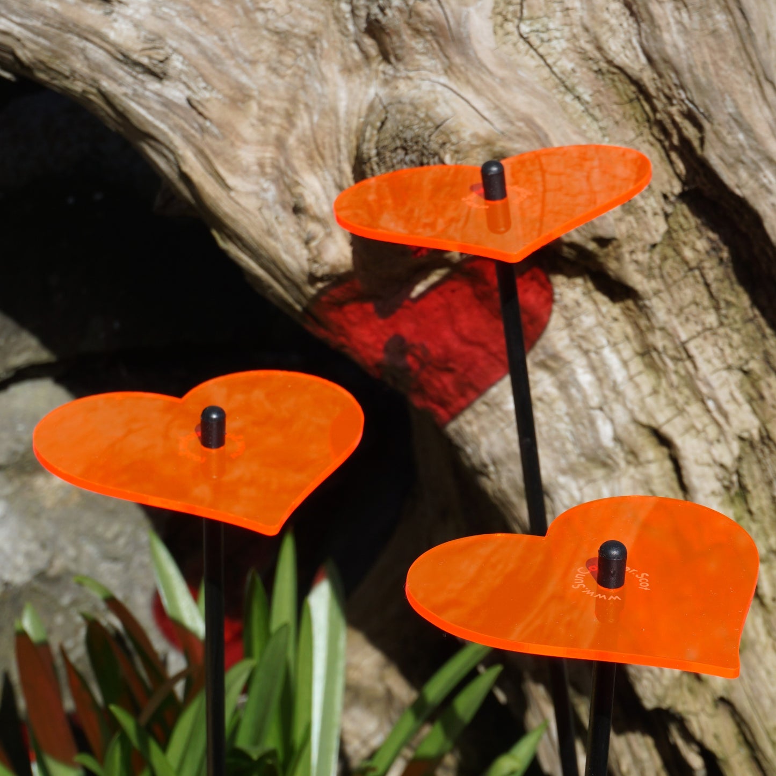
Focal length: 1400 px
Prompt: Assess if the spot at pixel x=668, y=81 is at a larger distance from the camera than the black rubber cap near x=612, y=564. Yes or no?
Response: yes

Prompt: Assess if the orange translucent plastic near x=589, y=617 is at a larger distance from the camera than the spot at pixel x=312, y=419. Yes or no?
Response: no

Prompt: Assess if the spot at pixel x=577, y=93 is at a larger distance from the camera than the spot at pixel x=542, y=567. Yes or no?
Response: yes

